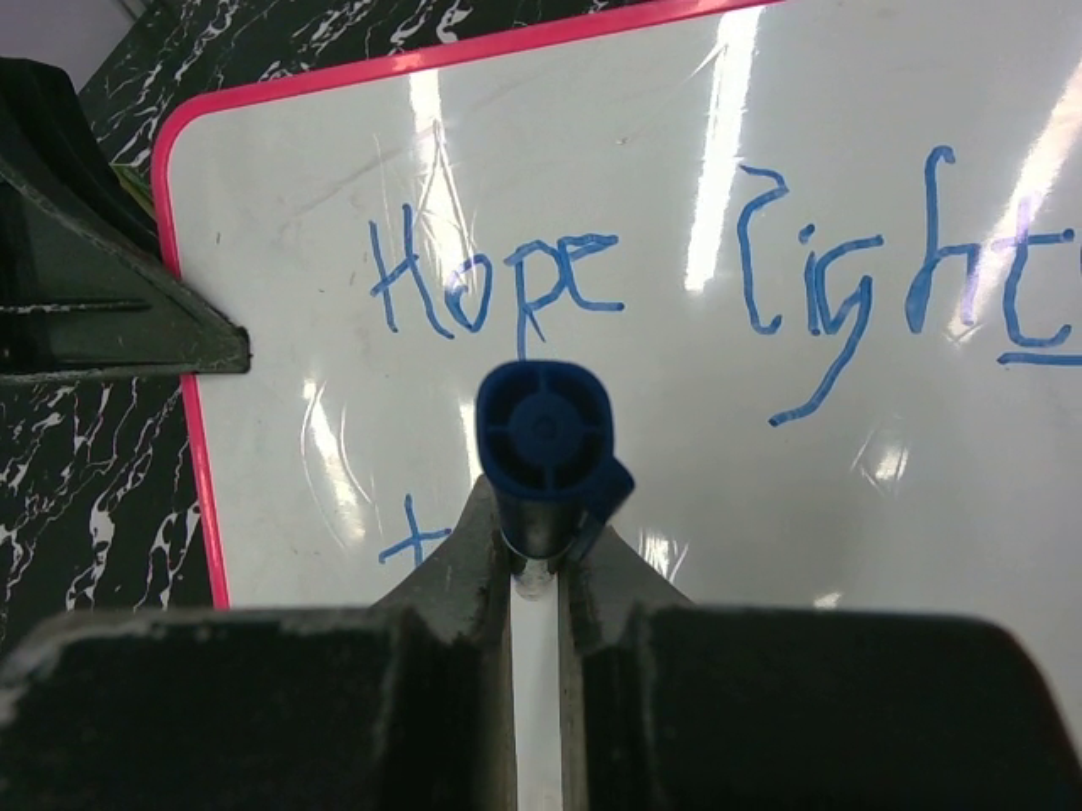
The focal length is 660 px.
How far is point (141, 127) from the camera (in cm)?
56.5
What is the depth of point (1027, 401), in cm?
17.1
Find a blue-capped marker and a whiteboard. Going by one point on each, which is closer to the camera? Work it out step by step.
Blue-capped marker: pixel (546, 440), depth ≈ 6.2 cm
Whiteboard: pixel (790, 218), depth ≈ 18.0 cm
Comparison: 6.2 < 18.0
Closer: blue-capped marker
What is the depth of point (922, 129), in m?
0.169
